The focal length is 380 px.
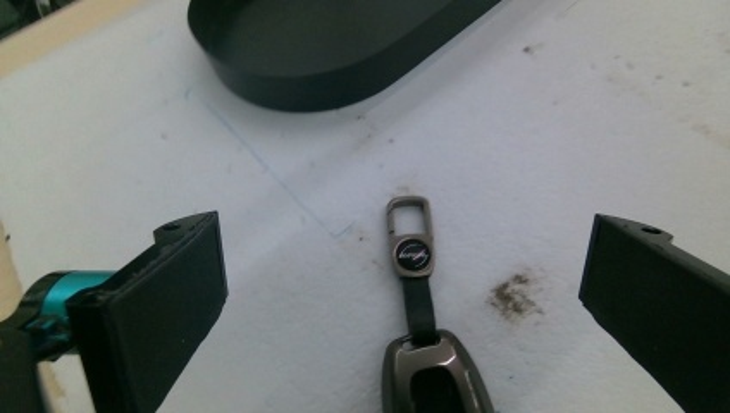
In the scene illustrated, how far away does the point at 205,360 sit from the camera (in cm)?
16.8

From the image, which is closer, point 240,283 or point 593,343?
point 593,343

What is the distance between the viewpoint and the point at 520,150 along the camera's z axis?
20.3 centimetres

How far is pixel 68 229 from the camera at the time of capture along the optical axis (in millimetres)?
205

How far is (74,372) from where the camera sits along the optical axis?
172mm

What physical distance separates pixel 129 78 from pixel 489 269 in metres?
0.262

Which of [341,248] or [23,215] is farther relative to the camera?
[23,215]

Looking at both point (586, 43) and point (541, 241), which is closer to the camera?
point (541, 241)

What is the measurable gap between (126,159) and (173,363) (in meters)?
0.199

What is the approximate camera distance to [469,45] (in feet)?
0.790

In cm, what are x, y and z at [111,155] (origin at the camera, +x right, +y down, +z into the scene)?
(-15.5, -3.1, 22.6)

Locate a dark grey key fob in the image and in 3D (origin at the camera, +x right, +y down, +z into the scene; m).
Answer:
(438, 379), at (0.028, 0.065, 0.141)

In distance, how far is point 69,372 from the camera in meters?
0.172

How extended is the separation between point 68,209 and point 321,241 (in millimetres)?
150

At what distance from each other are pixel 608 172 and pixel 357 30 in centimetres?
17.9

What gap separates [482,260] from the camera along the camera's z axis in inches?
7.01

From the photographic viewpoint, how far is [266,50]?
9.99 inches

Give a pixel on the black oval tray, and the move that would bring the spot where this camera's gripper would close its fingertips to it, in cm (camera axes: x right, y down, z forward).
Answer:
(327, 52), offset (-3.4, -11.0, 13.5)

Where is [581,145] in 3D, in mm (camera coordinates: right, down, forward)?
(117, -33, 201)

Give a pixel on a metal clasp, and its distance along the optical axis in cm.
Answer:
[410,238], 17.7 cm
